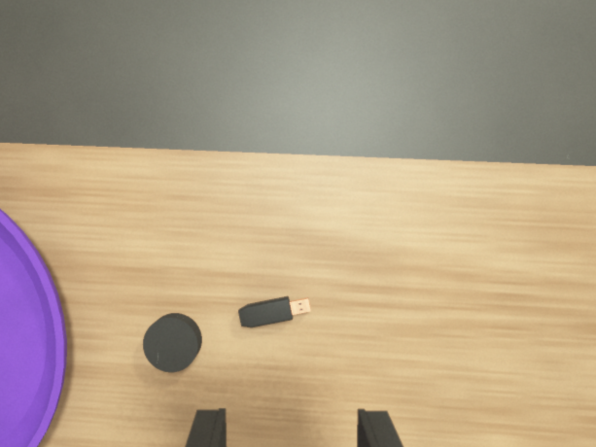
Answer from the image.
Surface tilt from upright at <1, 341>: 90°
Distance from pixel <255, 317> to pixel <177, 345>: 51 mm
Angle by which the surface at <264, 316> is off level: 0°
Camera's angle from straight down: 1°
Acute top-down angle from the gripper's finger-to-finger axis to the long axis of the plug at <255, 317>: 12°
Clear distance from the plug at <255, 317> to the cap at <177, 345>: 28 mm
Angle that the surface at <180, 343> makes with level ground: 0°
